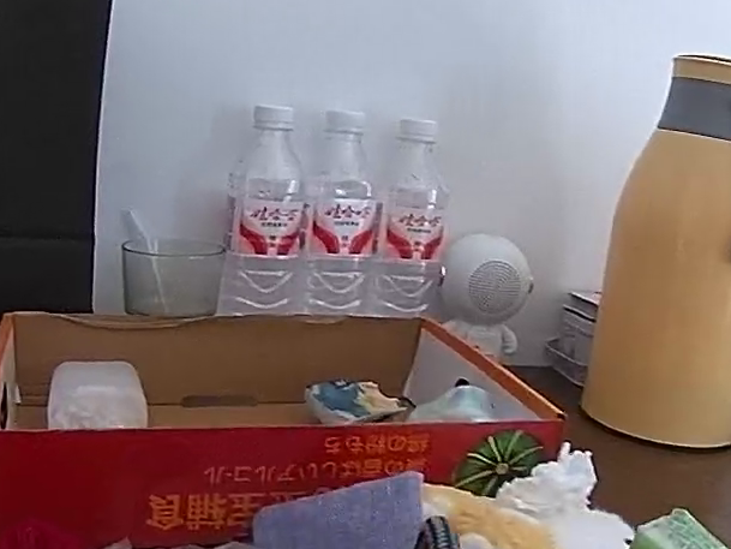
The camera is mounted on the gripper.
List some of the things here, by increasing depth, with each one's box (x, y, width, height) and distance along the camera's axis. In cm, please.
clear plastic bottle: [218, 106, 89, 209], 71.6 cm
clear plastic bottle: [305, 111, 76, 204], 72.6 cm
clear plastic bottle: [369, 119, 79, 198], 76.2 cm

